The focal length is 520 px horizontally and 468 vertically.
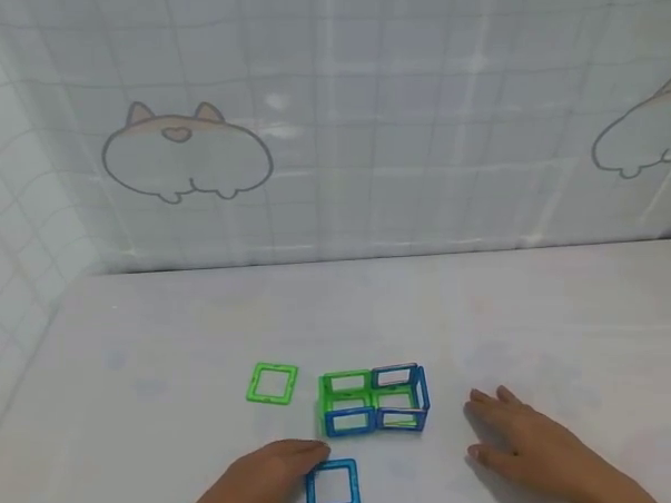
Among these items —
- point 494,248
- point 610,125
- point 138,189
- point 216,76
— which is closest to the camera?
point 216,76

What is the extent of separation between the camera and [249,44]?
50.8 cm

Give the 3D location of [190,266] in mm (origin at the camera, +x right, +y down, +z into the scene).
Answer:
(-229, 24, 821)

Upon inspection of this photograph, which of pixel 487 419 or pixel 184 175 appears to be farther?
pixel 184 175

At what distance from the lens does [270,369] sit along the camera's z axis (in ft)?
2.238

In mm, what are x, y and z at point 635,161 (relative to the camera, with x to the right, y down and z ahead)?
(390, -131, 664)

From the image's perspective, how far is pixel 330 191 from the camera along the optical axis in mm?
690

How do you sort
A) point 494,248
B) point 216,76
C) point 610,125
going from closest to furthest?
point 216,76, point 610,125, point 494,248

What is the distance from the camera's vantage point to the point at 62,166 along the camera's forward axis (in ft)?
2.144

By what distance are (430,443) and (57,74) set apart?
611 mm

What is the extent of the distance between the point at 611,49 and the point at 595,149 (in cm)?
15.0

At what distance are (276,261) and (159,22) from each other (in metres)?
0.447

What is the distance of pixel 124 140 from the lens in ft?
1.985

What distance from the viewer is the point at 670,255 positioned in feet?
2.577

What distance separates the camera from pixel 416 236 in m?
0.773

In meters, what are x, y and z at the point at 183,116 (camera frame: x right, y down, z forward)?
(-0.174, -0.171, 0.573)

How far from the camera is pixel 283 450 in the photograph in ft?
1.798

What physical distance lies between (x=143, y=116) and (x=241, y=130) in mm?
110

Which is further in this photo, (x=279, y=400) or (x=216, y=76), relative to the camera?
(x=279, y=400)

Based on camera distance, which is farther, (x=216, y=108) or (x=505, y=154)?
(x=505, y=154)

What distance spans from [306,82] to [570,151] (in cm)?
34.8

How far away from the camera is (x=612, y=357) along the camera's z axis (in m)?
0.649

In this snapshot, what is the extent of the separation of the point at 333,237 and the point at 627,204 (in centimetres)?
42.7
